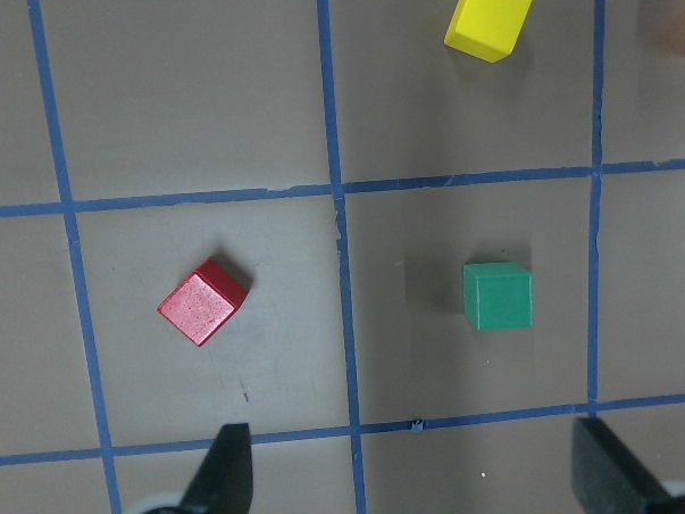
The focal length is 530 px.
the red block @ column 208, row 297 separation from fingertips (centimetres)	31
